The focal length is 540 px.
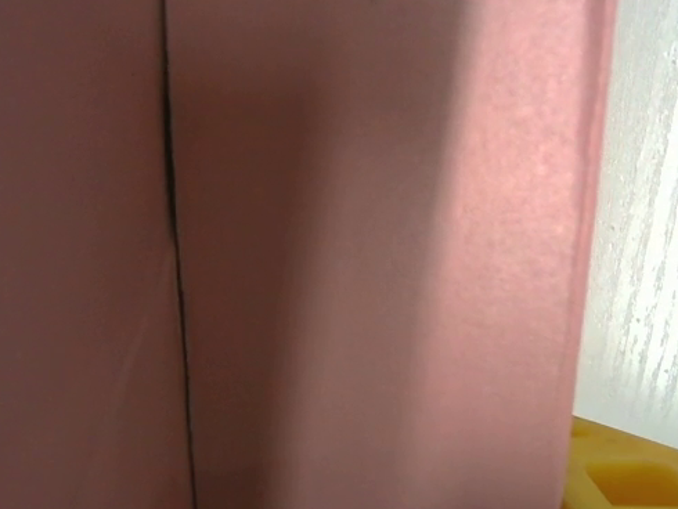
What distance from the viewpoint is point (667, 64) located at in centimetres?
12.9

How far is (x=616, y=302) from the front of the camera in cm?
14.7

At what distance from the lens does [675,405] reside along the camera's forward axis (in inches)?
6.00

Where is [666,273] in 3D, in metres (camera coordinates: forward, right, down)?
(0.143, 0.089, 0.005)

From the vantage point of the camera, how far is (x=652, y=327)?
0.484 feet

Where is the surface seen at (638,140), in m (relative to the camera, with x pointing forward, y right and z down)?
(0.135, 0.078, -0.030)

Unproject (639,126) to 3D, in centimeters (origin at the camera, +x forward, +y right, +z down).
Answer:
(13.4, 7.8, -3.3)

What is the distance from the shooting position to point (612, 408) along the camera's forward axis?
0.156m

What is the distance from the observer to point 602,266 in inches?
5.72

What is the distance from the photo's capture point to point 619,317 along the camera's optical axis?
0.149 meters

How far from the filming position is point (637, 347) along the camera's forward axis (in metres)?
0.150

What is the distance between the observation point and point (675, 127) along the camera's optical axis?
5.20 inches
